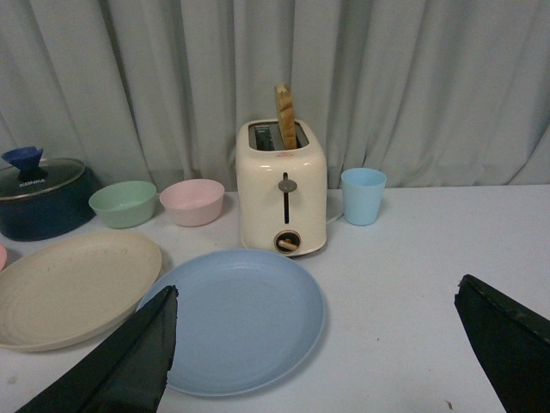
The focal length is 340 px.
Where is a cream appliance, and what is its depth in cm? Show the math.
Position in the image: (281, 181)
Edge pixels: (238, 187), (326, 187)
Size in the image = 326 - 238 = 88 px
Actual size ≈ 12.2 cm
Distance from the camera = focal length * actual size / size in the image = 340 * 12.2 / 88 = 47.1 cm
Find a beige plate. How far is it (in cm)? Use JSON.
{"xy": [67, 292], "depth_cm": 46.8}
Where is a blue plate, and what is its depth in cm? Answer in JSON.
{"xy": [251, 307], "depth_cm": 43.4}
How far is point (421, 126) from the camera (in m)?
0.63
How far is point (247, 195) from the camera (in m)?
0.47
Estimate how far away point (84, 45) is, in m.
0.54
